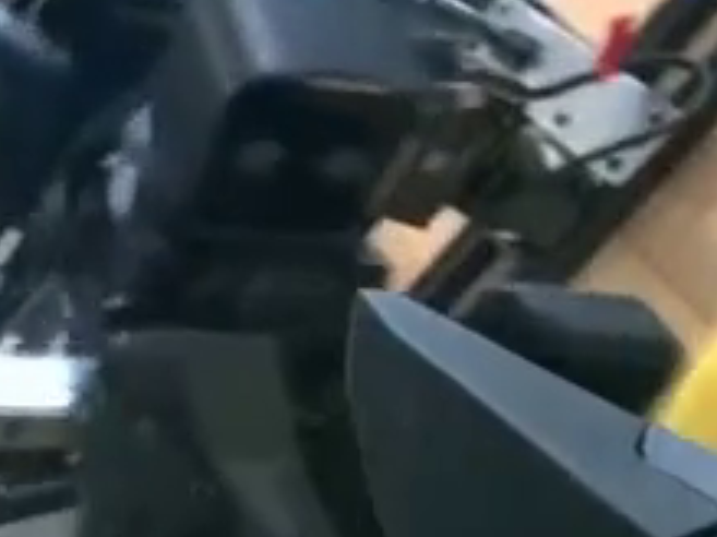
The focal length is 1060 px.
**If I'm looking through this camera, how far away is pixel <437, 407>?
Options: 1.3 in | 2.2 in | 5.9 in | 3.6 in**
3.6 in

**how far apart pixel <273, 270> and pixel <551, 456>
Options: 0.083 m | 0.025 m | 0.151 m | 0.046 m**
0.151 m

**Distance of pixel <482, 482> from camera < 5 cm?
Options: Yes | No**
No

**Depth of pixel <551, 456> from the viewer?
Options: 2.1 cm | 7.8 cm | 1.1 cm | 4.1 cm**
7.8 cm

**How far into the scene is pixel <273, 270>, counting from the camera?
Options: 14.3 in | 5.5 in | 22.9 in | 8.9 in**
8.9 in

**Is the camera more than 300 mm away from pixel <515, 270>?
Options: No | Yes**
Yes

